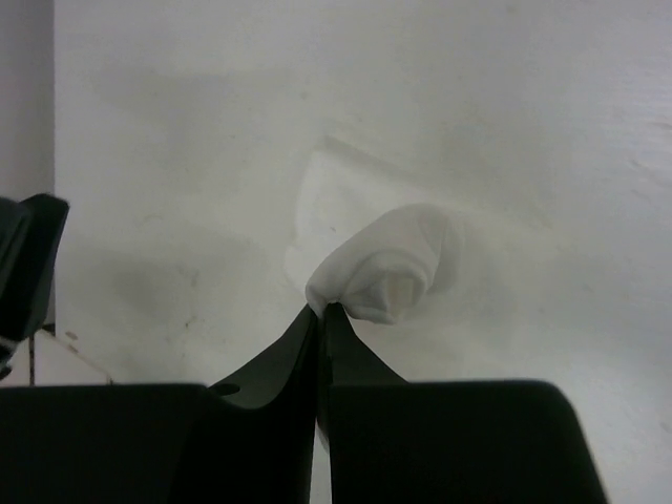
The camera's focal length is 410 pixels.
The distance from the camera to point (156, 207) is 42.1 centimeters.
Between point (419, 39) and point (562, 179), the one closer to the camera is point (562, 179).
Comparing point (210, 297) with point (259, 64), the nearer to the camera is point (259, 64).
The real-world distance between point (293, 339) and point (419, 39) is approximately 22.9 centimeters.
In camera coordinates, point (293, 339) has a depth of 10.6 centimeters.
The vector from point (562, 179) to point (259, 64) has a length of 24.1 centimeters.
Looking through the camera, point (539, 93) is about 22.7 centimeters away.
